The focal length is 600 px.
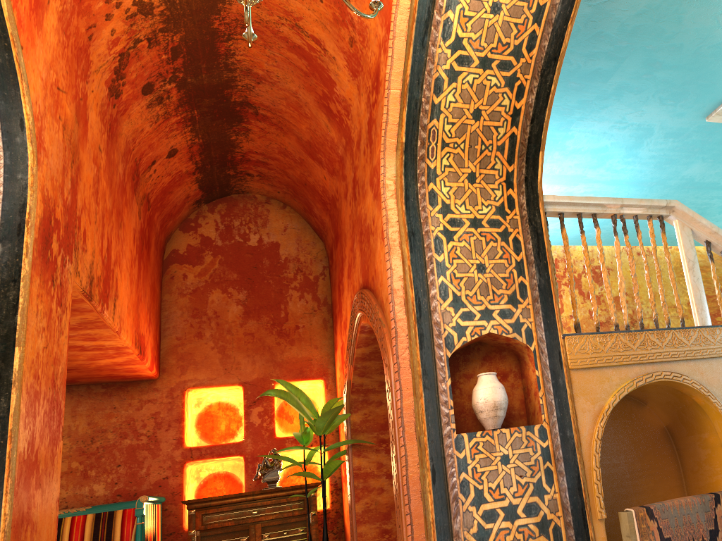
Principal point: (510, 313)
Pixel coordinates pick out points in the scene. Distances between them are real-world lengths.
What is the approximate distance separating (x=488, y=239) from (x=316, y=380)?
4.55 m

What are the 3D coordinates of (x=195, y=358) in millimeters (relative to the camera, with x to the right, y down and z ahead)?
(-3848, 565, 7470)

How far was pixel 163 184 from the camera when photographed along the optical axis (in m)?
6.76

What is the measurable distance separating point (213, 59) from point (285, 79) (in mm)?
644

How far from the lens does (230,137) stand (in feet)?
22.8

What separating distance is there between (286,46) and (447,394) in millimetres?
3806

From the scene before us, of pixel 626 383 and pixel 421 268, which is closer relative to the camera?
pixel 421 268

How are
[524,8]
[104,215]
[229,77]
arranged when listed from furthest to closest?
[229,77] → [104,215] → [524,8]

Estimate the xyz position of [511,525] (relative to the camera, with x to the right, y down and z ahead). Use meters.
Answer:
(0.06, 1.35, 3.84)

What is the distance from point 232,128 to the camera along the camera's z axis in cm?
680

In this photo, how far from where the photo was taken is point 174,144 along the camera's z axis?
642 cm

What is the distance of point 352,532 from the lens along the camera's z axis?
21.2 feet

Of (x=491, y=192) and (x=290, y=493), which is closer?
(x=491, y=192)

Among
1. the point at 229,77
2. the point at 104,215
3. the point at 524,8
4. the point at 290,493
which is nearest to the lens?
the point at 524,8

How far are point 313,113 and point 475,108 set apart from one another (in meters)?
2.72

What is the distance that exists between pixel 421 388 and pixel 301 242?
524cm

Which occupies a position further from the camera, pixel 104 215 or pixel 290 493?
pixel 290 493

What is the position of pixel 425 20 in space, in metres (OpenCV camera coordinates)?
(-0.54, -1.86, 3.81)

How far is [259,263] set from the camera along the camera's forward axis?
8.07 m

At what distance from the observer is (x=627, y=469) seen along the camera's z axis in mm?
5094

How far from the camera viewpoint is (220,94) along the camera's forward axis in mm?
6167

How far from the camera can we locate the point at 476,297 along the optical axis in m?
4.20

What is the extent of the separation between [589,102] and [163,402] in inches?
234
